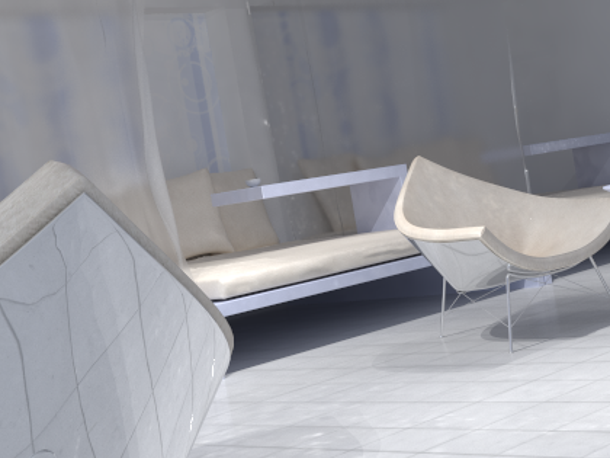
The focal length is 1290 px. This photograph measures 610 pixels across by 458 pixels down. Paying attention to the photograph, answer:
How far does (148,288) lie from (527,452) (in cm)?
184

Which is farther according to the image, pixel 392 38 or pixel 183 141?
pixel 183 141

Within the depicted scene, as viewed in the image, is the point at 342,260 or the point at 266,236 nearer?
the point at 342,260

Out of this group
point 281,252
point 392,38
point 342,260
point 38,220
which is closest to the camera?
point 38,220

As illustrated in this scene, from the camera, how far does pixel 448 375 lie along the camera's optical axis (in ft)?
14.2

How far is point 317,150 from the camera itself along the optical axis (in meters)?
7.79

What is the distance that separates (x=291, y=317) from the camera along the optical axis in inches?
288

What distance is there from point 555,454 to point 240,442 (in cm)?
116

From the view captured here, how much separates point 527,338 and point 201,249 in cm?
300

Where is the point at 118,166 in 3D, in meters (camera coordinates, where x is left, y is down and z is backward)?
(0.76, -0.26, -5.48)

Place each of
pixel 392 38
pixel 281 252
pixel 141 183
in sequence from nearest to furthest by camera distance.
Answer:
1. pixel 141 183
2. pixel 281 252
3. pixel 392 38

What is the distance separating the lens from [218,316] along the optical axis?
1.52 meters

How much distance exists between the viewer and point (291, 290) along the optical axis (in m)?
5.51

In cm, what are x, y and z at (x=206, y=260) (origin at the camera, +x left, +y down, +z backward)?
(52, 17, -704)

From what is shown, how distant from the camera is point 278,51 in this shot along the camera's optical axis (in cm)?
793

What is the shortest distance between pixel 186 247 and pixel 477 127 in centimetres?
181

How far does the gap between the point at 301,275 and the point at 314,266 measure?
0.08 m

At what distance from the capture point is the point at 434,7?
694 cm

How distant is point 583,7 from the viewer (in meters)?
9.28

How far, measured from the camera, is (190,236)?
7481mm

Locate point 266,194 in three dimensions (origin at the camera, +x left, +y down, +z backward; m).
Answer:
(0.19, -0.17, -6.53)

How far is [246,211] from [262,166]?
0.44m
